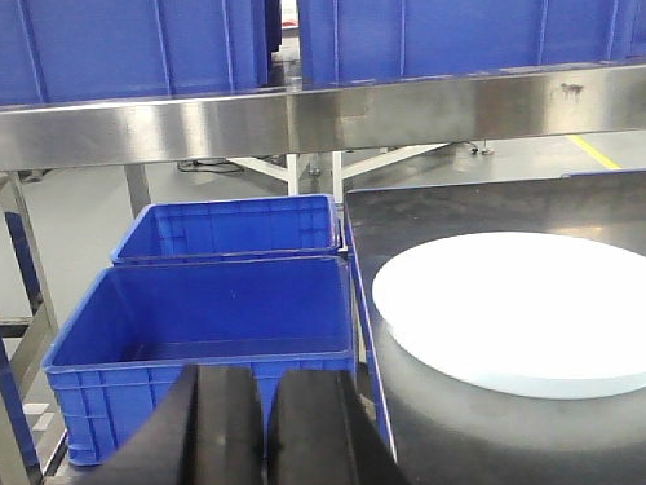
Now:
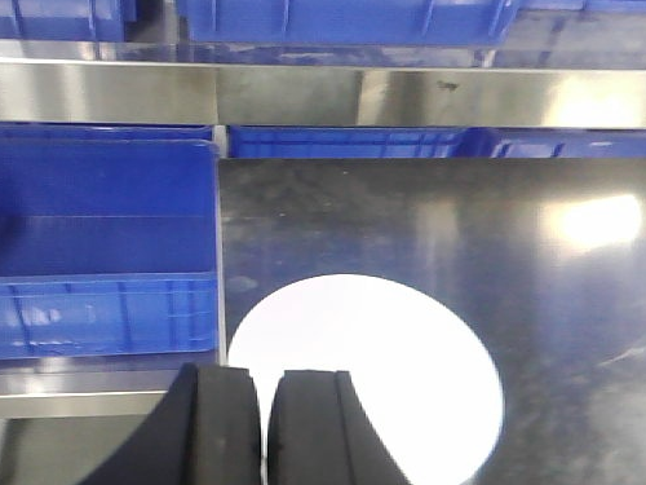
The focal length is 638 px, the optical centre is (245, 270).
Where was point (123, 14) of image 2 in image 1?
[256, 65]
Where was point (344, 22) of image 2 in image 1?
[458, 53]
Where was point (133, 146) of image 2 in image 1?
[264, 264]
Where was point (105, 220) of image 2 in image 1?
[236, 344]
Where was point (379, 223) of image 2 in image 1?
[521, 216]
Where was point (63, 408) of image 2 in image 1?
out of view
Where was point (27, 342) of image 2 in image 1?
hidden
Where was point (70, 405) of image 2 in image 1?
out of view
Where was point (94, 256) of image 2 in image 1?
hidden
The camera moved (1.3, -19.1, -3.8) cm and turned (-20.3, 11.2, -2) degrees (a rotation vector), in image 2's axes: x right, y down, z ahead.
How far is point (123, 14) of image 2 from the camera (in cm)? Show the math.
Same point in image 1: (256, 65)
Lens distortion: small
Without the rotation = (256, 65) rotated by (20.3, -11.2, 2) degrees = (131, -240)
Disparity in y = -240 − 14 = -254 px
Pixels from centre = -240 − 270 = -510 px
Depth = (focal length × move down − pixels from centre × move ahead) ÷ disparity = (638 × (-19.1) − (-510) × (-3.8)) ÷ (-254) = (-12185.8 − 1938) ÷ (-254) = -14123.8 ÷ (-254) = 55.6 cm
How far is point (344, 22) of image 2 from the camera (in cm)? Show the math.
Same point in image 1: (458, 53)
Lens distortion: small
Without the rotation = (458, 53) rotated by (20.3, -11.2, 2) degrees = (367, -220)
Disparity in y = -220 − 22 = -242 px
Pixels from centre = -220 − 270 = -490 px
Depth = (focal length × move down − pixels from centre × move ahead) ÷ disparity = (638 × (-19.1) − (-490) × (-3.8)) ÷ (-242) = (-12185.8 − 1862) ÷ (-242) = -14047.8 ÷ (-242) = 58.0 cm
